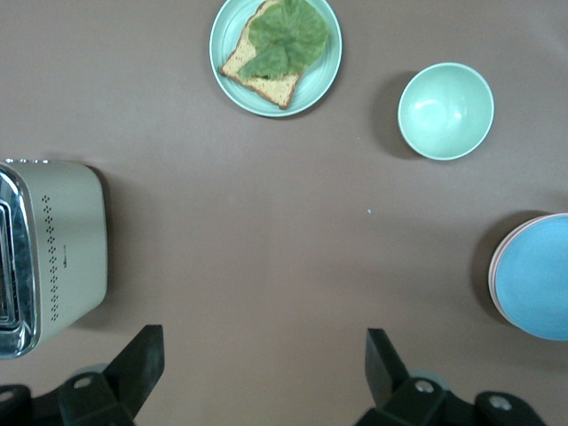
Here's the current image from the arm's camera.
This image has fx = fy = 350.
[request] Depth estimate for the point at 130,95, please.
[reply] ~0.551m
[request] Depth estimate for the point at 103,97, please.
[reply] ~0.553m
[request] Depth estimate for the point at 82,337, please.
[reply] ~0.610m
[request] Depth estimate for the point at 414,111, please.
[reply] ~0.522m
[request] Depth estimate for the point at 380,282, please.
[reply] ~0.573m
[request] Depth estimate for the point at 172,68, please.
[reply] ~0.542m
